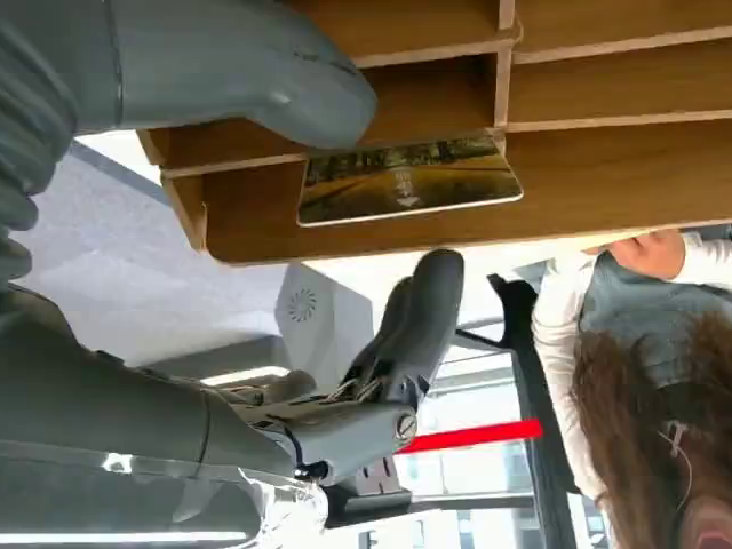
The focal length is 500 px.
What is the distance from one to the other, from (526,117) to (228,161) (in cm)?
8.6

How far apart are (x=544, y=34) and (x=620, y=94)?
33 millimetres

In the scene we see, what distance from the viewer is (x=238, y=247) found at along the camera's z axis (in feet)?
0.511

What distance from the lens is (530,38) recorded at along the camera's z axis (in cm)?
12.8

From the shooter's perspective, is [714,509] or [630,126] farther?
[714,509]

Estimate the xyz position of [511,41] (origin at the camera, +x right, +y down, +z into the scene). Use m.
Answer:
(0.036, -0.057, 0.121)

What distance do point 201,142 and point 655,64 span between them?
136 mm

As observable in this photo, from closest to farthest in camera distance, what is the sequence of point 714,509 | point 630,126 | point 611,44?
point 611,44 → point 630,126 → point 714,509

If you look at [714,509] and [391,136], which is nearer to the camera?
[391,136]

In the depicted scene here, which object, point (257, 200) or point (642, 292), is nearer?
point (257, 200)

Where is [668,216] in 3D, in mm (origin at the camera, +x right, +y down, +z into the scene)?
(96, -18, 156)

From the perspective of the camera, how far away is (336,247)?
15.4 centimetres

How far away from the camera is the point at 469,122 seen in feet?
0.462

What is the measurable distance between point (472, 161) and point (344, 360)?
109.9cm

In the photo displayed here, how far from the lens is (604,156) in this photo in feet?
0.543

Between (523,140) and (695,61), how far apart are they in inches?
2.09

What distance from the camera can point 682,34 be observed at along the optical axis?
12.3 cm

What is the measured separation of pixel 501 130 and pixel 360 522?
3.395 feet

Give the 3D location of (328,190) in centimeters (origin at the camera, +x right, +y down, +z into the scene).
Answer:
(-1.0, -2.2, 12.9)

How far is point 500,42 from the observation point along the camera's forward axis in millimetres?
121

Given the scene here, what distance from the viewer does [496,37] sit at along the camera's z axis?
0.121 metres

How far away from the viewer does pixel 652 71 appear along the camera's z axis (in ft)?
0.477

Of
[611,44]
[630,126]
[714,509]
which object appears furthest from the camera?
[714,509]
